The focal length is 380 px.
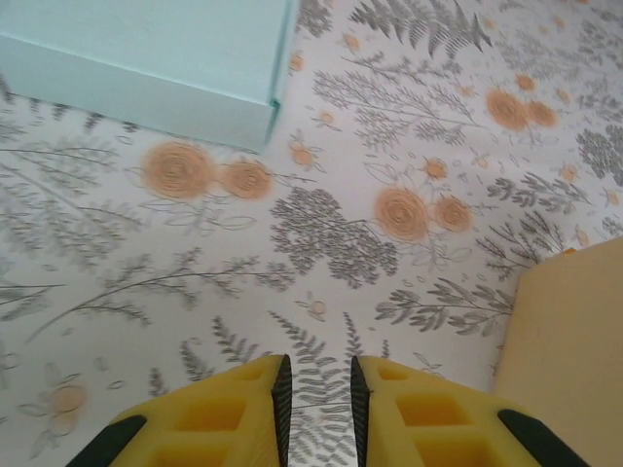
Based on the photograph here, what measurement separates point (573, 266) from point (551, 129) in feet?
0.659

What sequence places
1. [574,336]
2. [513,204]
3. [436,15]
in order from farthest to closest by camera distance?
[436,15] > [513,204] > [574,336]

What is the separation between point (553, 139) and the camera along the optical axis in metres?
0.346

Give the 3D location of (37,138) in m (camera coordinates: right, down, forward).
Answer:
(-0.156, -0.054, 0.211)

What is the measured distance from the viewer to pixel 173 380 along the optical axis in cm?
18.0

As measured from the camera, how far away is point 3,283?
0.581 feet

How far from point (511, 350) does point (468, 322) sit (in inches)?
1.12

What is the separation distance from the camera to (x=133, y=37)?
0.205m

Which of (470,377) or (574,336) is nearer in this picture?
(574,336)

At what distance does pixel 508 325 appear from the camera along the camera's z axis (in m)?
0.247

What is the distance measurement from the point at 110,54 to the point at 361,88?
0.180m

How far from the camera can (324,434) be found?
7.45 inches

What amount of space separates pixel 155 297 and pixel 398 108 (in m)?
0.228

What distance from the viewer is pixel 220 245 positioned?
215 millimetres

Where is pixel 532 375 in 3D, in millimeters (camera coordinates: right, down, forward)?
(113, 73, 195)

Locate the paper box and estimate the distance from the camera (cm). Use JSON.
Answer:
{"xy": [569, 361], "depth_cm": 17.6}

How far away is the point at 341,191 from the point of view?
0.254m

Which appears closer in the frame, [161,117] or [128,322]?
[128,322]
